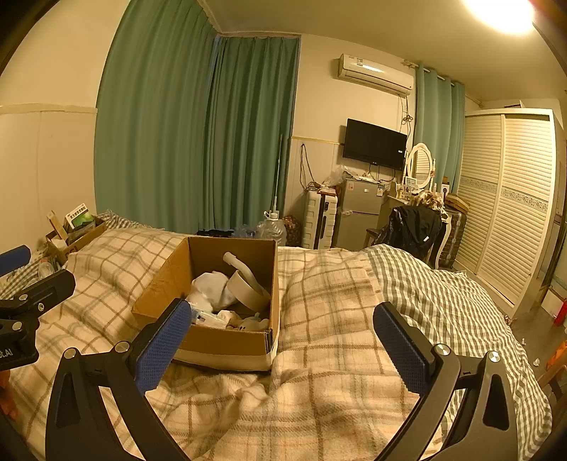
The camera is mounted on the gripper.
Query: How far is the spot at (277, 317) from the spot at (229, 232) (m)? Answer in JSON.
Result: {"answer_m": 2.27}
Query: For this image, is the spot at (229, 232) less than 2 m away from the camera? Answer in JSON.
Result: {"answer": false}
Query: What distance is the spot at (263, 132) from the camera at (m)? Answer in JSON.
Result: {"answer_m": 2.19}
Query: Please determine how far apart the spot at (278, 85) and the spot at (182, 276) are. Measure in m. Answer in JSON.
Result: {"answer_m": 2.35}
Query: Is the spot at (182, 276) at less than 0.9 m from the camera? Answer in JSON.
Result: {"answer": true}
